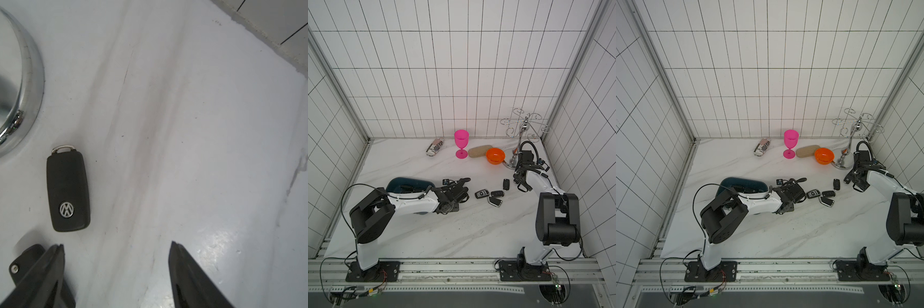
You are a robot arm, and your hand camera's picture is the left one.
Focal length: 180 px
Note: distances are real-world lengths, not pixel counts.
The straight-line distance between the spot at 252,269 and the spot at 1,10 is 12 inches.
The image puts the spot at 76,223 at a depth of 6 inches.
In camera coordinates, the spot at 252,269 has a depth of 7 inches.
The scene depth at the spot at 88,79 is 7 inches.
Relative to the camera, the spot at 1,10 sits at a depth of 5 inches.
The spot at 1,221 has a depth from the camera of 6 inches.
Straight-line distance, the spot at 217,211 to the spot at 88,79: 6 inches.
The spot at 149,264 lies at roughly 6 inches from the camera.
